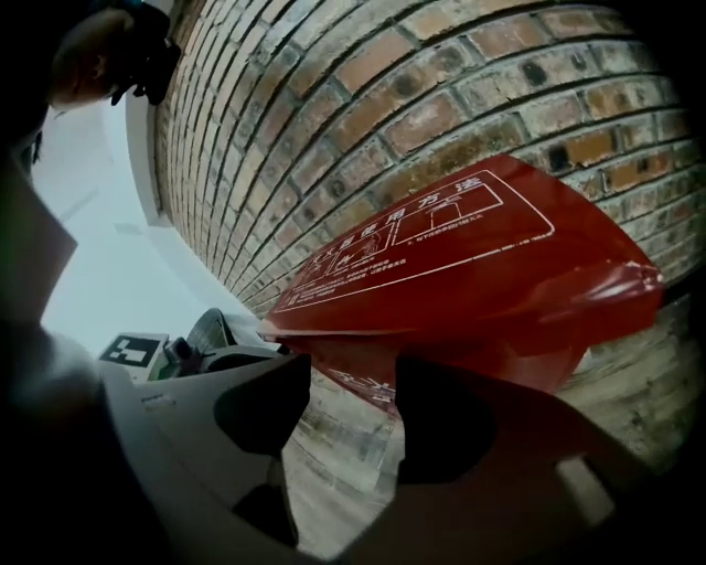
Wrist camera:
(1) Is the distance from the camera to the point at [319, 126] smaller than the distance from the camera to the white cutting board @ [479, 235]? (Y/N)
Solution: Can't see any white cutting board
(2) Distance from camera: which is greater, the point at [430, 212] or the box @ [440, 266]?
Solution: The point at [430, 212]
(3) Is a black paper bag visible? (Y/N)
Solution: N
